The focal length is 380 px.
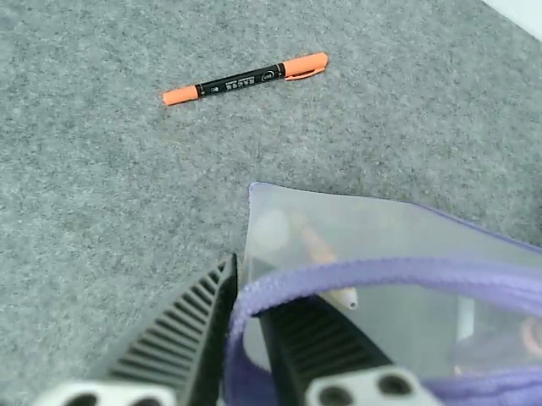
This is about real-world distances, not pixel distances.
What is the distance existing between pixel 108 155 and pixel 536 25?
0.43 m

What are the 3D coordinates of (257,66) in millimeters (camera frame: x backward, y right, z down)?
(-321, -11, -115)

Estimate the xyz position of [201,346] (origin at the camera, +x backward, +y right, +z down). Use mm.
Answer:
(-88, -16, 33)

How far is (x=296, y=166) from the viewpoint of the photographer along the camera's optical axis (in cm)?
31.0

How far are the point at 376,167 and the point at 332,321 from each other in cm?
24.6

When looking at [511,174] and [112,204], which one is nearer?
[112,204]

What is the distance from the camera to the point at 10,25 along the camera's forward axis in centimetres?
28.6

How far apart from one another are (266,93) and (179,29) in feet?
0.29

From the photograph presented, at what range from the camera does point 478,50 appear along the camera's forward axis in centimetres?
37.4

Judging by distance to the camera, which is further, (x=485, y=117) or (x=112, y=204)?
(x=485, y=117)

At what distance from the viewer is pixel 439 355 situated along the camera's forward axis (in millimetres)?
273

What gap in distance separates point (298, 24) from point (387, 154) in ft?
0.45

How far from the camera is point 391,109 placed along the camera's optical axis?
1.113ft

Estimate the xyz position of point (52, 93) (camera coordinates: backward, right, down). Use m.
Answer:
(-0.282, -0.160, -0.081)

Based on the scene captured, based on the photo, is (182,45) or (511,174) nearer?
(182,45)

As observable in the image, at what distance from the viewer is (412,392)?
7.2 cm

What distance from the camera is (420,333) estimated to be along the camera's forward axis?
0.907ft

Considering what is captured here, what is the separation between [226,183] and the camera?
11.58 inches

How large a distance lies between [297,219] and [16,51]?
0.24 m

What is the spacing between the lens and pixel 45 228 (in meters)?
0.26

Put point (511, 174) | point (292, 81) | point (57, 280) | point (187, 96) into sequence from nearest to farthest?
1. point (57, 280)
2. point (187, 96)
3. point (292, 81)
4. point (511, 174)

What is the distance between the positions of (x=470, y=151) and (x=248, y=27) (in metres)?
0.23

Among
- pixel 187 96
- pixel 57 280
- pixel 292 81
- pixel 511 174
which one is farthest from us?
pixel 511 174
